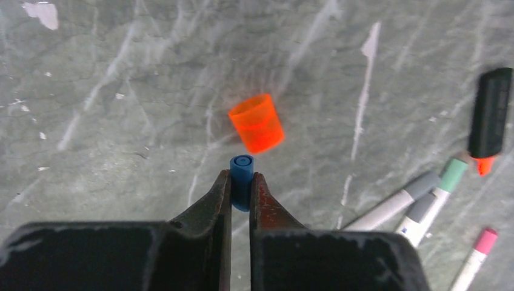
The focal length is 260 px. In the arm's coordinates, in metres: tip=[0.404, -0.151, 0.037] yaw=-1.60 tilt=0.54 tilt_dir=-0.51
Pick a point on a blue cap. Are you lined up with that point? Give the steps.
Blue cap: pixel (241, 162)
Where the gripper would land: (235, 155)
Offset right in the image ~ -0.005 m, after correcting for the viewing angle (in raw pixels, the point is right of the landing spot)
Offset up in the image ~ 0.017 m, after correcting for the viewing angle (in raw pixels, the point is below the landing spot)
Image right, in the arm's axes = (cos(yaw), sin(yaw)) = (cos(-1.60), sin(-1.60)) = (-0.029, -1.000)
Image up, in the arm's axes = (-sin(yaw), cos(yaw)) = (1.000, -0.029)
Move = offset right * image right + offset up * image up = -0.005 * (-0.029, -1.000) + 0.017 * (1.000, -0.029) = (0.017, 0.005) m
Target = tip + move = (0.404, -0.151) + (0.017, 0.005) = (0.421, -0.146) m
Length of the move = sqrt(0.017**2 + 0.005**2) = 0.018 m
Lined up (within 0.02 m)? 0.018 < 0.02, so yes
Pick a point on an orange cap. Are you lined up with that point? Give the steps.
Orange cap: pixel (254, 117)
Where the gripper would land: (235, 155)
Offset right in the image ~ 0.009 m
Offset up in the image ~ 0.030 m
Image right, in the arm's axes = (cos(yaw), sin(yaw)) = (cos(-1.60), sin(-1.60)) = (-0.029, -1.000)
Image up, in the arm's axes = (-sin(yaw), cos(yaw)) = (1.000, -0.029)
Move = offset right * image right + offset up * image up = 0.009 * (-0.029, -1.000) + 0.030 * (1.000, -0.029) = (0.030, -0.010) m
Target = tip + move = (0.404, -0.151) + (0.030, -0.010) = (0.434, -0.161) m
Length of the move = sqrt(0.030**2 + (-0.010)**2) = 0.032 m
Lined up (within 0.02 m)? 0.032 >= 0.02, so no
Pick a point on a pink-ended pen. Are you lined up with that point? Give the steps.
Pink-ended pen: pixel (488, 237)
Where the gripper would land: (235, 155)
Offset right in the image ~ 0.298 m
Offset up in the image ~ -0.139 m
Image right, in the arm's axes = (cos(yaw), sin(yaw)) = (cos(-1.60), sin(-1.60)) = (-0.029, -1.000)
Image up, in the arm's axes = (-sin(yaw), cos(yaw)) = (1.000, -0.029)
Move = offset right * image right + offset up * image up = 0.298 * (-0.029, -1.000) + (-0.139) * (1.000, -0.029) = (-0.148, -0.294) m
Target = tip + move = (0.404, -0.151) + (-0.148, -0.294) = (0.256, -0.445) m
Length of the move = sqrt((-0.148)**2 + (-0.294)**2) = 0.329 m
Lined up (within 0.02 m)? 0.329 >= 0.02, so no
